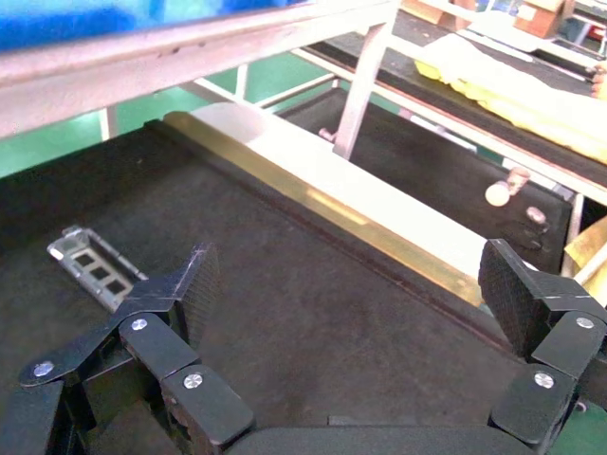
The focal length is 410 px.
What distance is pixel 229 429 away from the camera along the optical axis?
75 millimetres

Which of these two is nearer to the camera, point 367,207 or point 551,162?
point 367,207

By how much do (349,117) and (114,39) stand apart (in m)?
0.511

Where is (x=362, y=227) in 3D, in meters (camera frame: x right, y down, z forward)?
(0.067, 0.000, 0.461)

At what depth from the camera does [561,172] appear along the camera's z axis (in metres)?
0.854

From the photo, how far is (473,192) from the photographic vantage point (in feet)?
4.609

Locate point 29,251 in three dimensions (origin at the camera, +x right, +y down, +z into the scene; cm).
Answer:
(-22.0, 2.0, 34.3)

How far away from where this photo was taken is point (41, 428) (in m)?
0.079

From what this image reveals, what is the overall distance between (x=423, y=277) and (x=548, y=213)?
1239mm

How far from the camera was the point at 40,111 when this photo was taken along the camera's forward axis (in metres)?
0.237

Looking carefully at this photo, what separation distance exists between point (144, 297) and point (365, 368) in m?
0.248

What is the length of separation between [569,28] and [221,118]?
395.0cm

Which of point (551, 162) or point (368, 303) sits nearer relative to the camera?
point (368, 303)

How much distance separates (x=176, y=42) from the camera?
0.912 feet

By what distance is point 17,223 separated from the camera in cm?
36.1

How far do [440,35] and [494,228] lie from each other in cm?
66.4

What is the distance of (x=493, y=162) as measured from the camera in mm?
1618

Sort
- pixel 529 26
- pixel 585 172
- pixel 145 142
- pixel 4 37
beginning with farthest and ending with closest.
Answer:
pixel 529 26
pixel 585 172
pixel 145 142
pixel 4 37

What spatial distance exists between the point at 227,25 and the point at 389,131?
1386 mm

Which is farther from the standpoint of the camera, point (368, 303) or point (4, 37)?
point (368, 303)

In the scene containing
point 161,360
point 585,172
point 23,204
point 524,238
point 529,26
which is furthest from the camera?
point 529,26

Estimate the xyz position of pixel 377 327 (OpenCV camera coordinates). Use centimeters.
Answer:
(6.7, 8.9, 36.3)

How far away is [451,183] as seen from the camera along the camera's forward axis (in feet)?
4.677
